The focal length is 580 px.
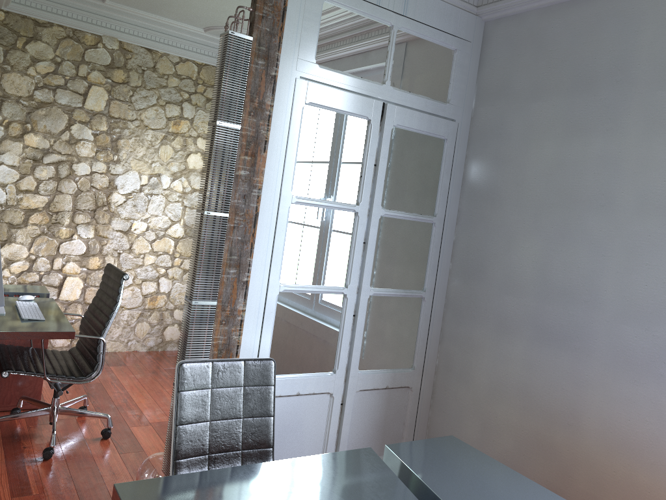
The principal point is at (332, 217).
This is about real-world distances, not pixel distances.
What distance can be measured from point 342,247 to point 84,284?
311 centimetres

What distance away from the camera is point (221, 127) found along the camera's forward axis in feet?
8.31

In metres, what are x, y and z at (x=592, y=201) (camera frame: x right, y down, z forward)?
(1.21, -0.08, 2.68)

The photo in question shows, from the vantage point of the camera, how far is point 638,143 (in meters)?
2.53

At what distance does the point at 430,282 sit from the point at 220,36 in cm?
175

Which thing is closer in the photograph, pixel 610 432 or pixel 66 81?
pixel 610 432

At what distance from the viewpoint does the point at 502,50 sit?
3235 millimetres

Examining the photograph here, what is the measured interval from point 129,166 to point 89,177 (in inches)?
13.8

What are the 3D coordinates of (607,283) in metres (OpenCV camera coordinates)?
(1.23, 0.29, 2.58)

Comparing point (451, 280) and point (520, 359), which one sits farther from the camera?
point (451, 280)

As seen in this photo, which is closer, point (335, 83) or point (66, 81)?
point (335, 83)

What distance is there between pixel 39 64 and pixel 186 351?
11.1ft

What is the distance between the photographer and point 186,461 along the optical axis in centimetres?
217

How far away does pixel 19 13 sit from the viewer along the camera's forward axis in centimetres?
463

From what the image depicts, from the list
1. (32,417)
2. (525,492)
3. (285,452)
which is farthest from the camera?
(32,417)

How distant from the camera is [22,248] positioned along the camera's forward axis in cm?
479

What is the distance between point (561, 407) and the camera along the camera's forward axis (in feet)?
8.87

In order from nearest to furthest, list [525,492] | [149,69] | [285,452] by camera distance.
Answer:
[525,492] → [285,452] → [149,69]

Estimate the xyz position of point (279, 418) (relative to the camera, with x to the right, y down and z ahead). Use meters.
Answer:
(-0.27, 0.99, 2.86)

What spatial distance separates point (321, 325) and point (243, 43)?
1.42 metres

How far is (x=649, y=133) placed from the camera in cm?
249

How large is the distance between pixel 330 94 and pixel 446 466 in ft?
5.70

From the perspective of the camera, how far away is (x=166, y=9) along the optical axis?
4708 mm
